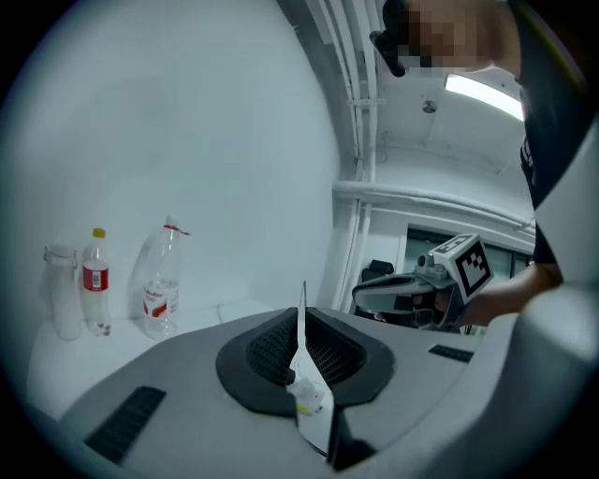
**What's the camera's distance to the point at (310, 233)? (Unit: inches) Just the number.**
53.7

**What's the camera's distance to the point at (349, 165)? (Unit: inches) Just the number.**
84.0

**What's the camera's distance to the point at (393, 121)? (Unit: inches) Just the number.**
62.5

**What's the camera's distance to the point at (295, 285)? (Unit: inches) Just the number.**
49.0

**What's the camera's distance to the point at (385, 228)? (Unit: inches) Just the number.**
76.7

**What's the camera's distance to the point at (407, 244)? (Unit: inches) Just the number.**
79.0

